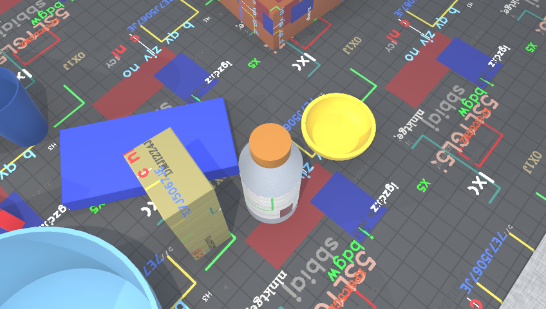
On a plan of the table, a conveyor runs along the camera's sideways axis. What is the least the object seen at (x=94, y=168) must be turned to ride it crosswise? 77°
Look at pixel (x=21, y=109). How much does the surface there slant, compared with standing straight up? 6°
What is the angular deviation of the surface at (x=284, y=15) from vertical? 0°
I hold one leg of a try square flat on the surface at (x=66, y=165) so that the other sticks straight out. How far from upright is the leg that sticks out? 0°
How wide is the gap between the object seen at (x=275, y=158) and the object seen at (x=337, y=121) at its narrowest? 1.3 inches
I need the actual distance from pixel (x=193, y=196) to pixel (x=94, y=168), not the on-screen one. 6.5 inches
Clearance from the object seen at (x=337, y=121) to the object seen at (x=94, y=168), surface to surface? 2.6 inches
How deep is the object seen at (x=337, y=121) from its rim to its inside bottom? 0.8 inches
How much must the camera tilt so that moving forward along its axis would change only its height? 25°
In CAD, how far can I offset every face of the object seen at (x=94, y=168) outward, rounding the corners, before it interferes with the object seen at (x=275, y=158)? 0.6 inches
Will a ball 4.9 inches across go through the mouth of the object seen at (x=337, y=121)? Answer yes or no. no
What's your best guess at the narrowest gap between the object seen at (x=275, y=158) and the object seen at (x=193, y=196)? 1.0 inches
